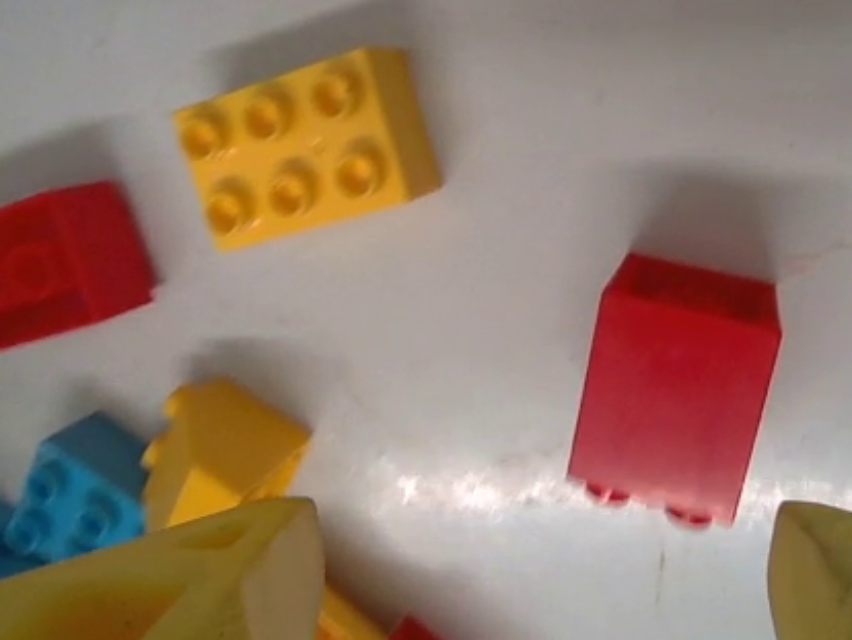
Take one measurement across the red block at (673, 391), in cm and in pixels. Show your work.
Physical size ≈ 3.1 cm
Edges: (587, 372), (759, 411)
Apparent size = √((759 − 587)² + (411 − 372)²) = 176 px
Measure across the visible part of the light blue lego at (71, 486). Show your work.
Physical size ≈ 2.9 cm
Edges: (25, 484), (140, 489)
Apparent size = √((140 − 25)² + (489 − 484)²) = 115 px
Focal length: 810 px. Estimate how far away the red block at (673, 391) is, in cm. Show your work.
Depth = focal length × physical size / apparent size = 810 × 3.1 / 176 = 14.3 cm
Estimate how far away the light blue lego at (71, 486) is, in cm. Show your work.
Depth = focal length × physical size / apparent size = 810 × 2.9 / 115 = 20.4 cm
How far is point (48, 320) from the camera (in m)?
0.19
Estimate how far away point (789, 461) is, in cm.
17.3
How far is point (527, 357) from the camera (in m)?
0.18
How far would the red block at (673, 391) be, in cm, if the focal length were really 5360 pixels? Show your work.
Depth = focal length × physical size / apparent size = 5360 × 3.1 / 176 = 94.4 cm
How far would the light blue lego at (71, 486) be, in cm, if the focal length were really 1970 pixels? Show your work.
Depth = focal length × physical size / apparent size = 1970 × 2.9 / 115 = 49.7 cm
